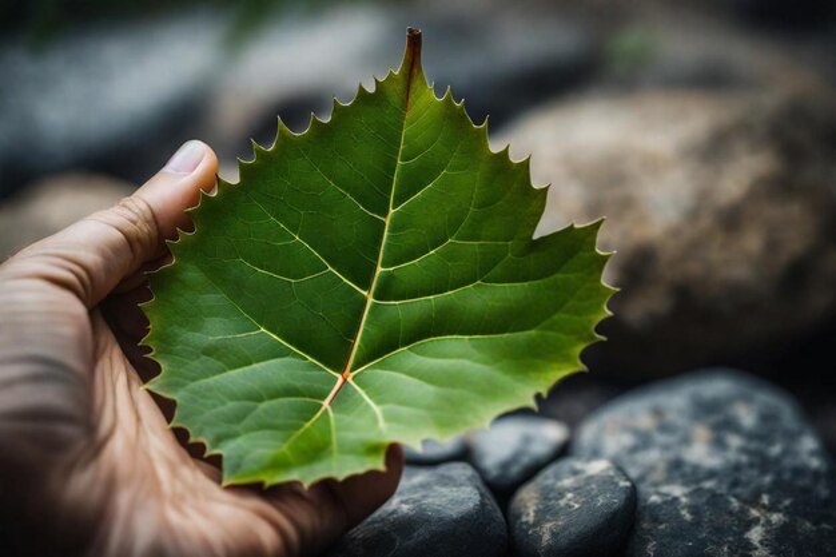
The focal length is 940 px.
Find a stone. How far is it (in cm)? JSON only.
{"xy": [516, 450], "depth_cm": 47.2}
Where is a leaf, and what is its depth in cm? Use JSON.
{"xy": [370, 291], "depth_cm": 34.5}
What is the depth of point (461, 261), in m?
0.336
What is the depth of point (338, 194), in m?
0.338
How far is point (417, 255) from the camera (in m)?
0.342
